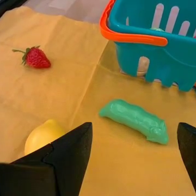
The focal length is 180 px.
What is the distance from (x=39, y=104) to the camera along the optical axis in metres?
0.257

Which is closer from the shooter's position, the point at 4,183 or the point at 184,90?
the point at 4,183

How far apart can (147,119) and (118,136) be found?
0.139 feet

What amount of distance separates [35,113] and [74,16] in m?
0.238

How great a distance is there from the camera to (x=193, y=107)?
0.233 metres

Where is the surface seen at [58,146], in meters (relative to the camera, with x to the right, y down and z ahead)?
(-0.016, 0.020, 0.073)

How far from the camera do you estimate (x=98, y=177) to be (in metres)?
0.195

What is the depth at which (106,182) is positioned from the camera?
0.630ft

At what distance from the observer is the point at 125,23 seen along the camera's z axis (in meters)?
0.265

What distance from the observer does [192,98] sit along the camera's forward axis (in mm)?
241

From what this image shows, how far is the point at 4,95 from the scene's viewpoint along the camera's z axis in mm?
271

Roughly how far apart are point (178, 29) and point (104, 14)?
0.533ft

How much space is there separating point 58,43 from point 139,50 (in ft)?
0.570

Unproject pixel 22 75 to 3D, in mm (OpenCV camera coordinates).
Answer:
(-117, -35, 292)

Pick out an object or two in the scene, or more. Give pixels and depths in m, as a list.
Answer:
- green pod (135, 119): 0.207 m

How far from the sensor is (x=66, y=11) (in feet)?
1.289

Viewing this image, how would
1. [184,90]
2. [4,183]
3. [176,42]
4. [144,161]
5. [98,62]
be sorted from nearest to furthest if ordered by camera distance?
[4,183] → [176,42] → [144,161] → [184,90] → [98,62]
